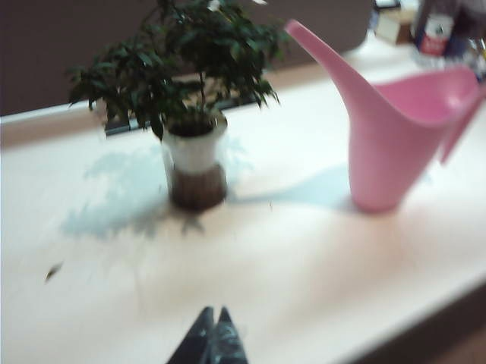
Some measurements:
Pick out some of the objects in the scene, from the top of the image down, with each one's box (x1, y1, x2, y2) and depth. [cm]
green potted plant: [68, 0, 286, 209]; 40.3 cm
plastic bottle: [414, 0, 459, 67]; 98.3 cm
cardboard box: [375, 9, 416, 44]; 115.5 cm
pink watering can: [286, 20, 486, 212]; 44.4 cm

